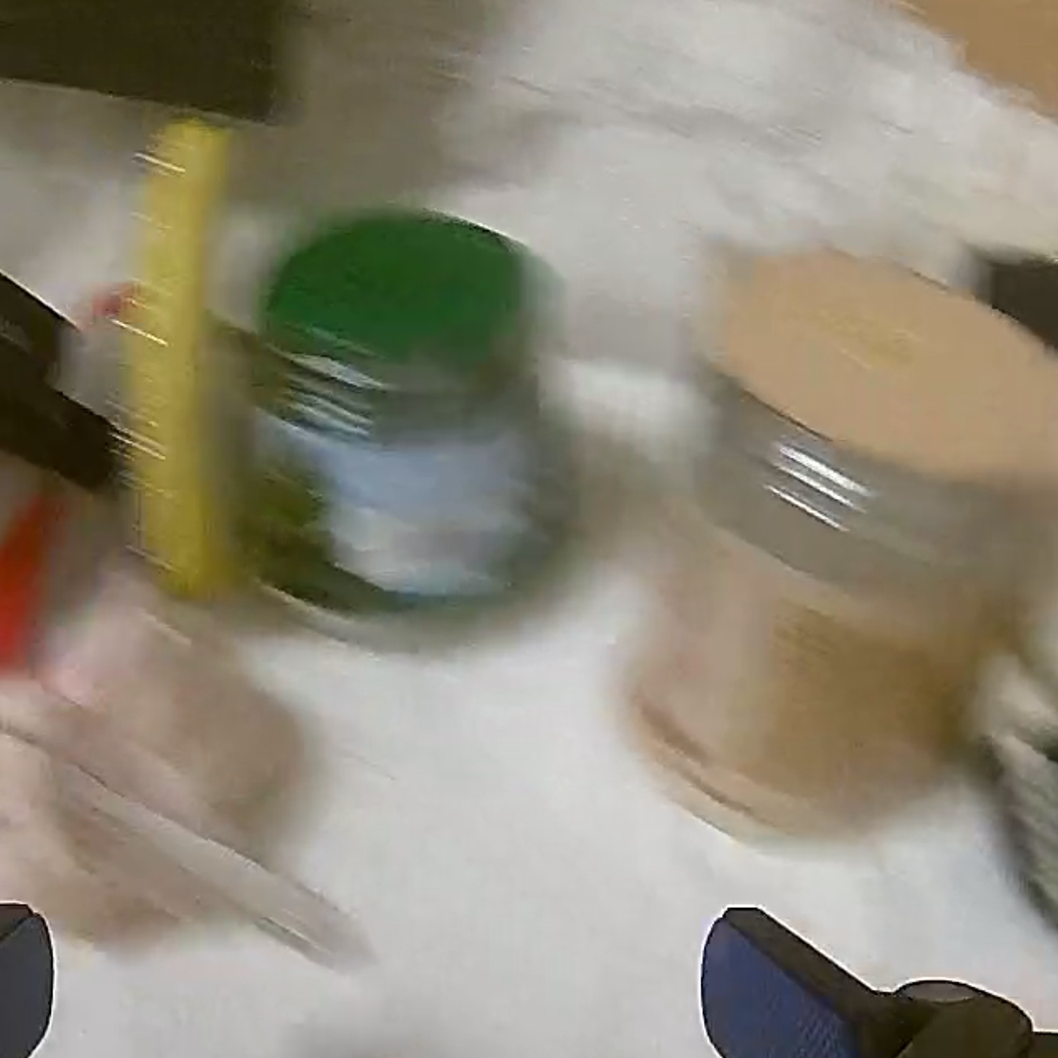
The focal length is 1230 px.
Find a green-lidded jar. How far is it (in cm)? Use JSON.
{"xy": [407, 452], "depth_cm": 25.6}
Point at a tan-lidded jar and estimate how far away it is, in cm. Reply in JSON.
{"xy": [885, 467], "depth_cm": 18.9}
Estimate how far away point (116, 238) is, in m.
0.397
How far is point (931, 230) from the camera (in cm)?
31.7
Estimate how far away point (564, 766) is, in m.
0.271
